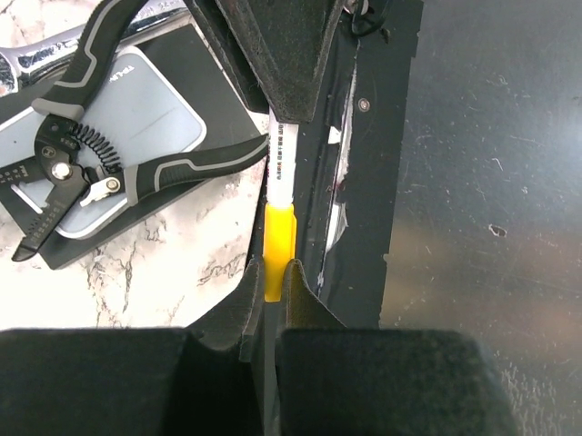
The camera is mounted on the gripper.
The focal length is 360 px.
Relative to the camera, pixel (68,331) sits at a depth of 3.4 cm.
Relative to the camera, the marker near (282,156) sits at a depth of 12.3 cm.
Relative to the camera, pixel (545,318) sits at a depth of 38.7 cm.
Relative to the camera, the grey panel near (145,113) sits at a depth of 20.8 cm.
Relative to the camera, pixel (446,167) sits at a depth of 35.4 cm.
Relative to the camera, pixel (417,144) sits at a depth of 34.2 cm.
